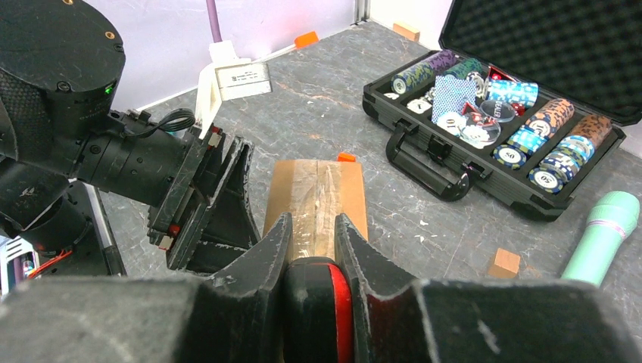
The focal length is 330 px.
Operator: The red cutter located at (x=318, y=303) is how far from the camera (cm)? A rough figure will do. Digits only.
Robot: 8
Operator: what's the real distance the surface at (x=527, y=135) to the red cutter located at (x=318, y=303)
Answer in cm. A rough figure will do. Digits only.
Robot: 48
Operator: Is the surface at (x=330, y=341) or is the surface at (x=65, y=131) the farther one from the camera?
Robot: surface at (x=65, y=131)
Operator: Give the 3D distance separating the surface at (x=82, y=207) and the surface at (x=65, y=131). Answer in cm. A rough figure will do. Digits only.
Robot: 34
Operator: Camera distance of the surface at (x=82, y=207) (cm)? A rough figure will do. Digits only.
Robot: 47
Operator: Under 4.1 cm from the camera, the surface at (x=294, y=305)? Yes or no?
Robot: no
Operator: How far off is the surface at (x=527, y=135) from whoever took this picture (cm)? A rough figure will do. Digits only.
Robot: 45
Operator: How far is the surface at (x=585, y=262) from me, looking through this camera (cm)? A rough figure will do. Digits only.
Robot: 36
